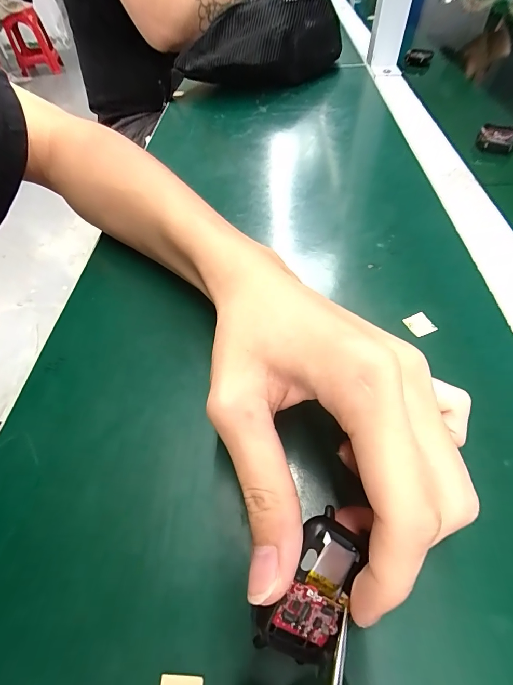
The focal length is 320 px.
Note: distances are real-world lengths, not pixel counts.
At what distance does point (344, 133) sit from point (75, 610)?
452mm

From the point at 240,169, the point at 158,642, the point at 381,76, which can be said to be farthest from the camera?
the point at 381,76

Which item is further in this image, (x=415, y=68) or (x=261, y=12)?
(x=415, y=68)

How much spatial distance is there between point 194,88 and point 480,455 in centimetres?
56.0

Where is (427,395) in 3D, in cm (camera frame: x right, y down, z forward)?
(6.2, 1.9, 11.5)

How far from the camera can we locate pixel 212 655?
11.9cm

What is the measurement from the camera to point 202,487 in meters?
0.152

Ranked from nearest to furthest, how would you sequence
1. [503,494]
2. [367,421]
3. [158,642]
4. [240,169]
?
[367,421] → [158,642] → [503,494] → [240,169]

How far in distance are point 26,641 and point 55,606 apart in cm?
1.4

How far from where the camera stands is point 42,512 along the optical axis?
14.9 cm

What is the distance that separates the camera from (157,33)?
641 mm

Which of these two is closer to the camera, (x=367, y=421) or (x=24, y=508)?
(x=367, y=421)

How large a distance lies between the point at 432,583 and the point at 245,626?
0.076m

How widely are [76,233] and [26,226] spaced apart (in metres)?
0.215

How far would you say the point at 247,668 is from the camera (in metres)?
0.117

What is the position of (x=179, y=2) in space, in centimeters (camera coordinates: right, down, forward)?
(-15.8, -69.6, 65.2)

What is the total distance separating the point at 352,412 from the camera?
0.102 meters

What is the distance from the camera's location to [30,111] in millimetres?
265

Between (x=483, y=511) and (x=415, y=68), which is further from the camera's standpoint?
(x=415, y=68)

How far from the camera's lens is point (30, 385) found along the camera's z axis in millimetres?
193

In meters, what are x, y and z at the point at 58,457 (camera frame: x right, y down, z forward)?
(-0.102, 0.059, 0.164)

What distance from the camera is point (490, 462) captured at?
5.86 inches

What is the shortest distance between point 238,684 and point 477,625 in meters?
0.091
